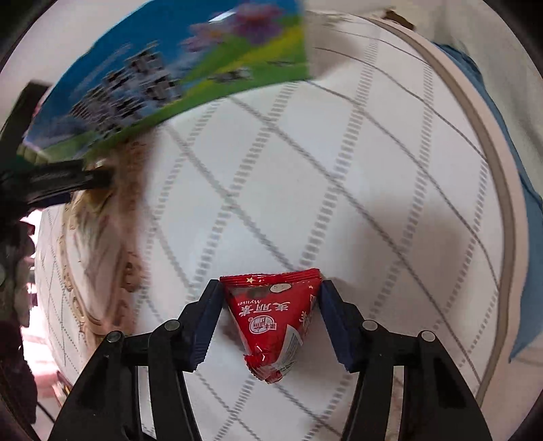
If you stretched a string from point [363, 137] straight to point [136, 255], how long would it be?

0.195 metres

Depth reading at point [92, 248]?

0.173 metres

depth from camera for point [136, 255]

0.151 metres

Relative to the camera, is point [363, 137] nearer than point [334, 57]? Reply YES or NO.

YES

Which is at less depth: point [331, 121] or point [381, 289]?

point [381, 289]

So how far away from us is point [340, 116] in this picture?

0.125 metres

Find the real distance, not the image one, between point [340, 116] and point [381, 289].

0.116 metres

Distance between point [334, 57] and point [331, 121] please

0.088 metres

